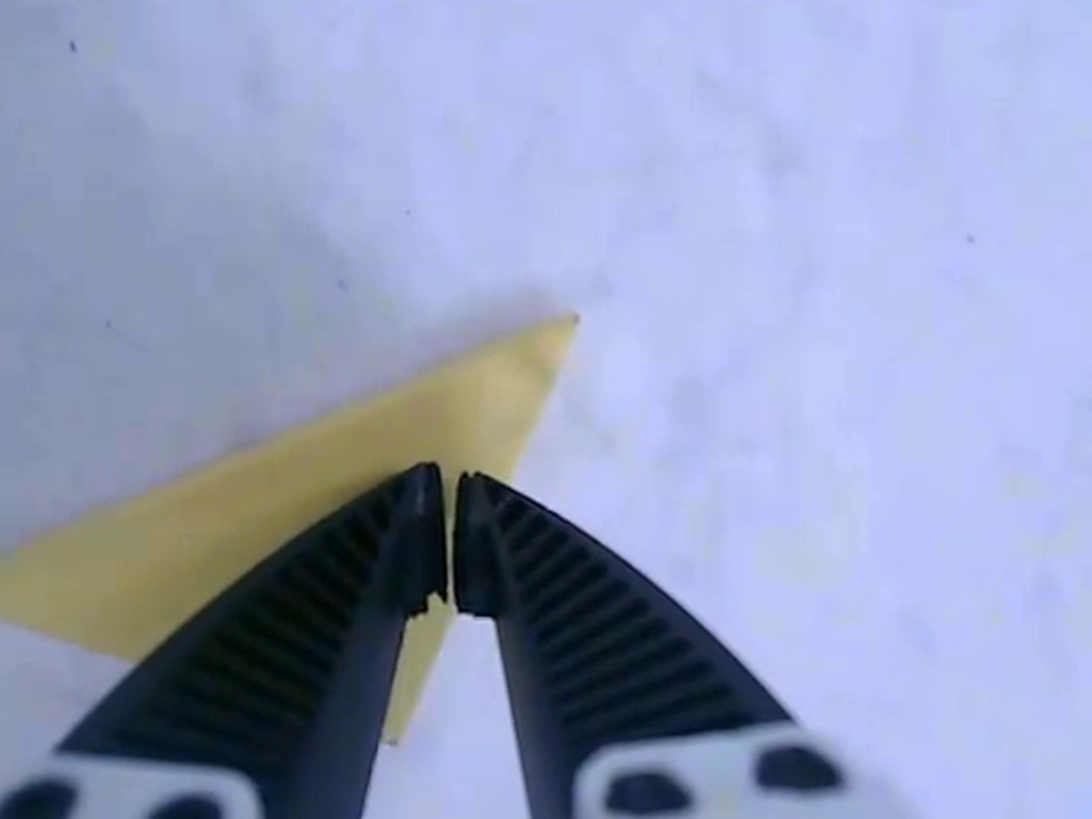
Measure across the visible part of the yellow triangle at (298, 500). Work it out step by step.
Physical size: about 8.6 cm
Opposite edges: (25, 626), (552, 384)
Size in pixels = sqrt((552 - 25)^2 + (626 - 384)^2) = 580 px
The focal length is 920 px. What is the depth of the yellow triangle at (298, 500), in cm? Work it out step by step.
Depth = focal length * physical size / size in pixels = 920 * 8.6 / 580 = 13.6 cm
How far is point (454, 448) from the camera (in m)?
0.137
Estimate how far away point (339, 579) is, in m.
0.105
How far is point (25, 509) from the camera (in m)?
0.135
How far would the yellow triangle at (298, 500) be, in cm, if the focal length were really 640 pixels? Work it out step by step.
Depth = focal length * physical size / size in pixels = 640 * 8.6 / 580 = 9.5 cm
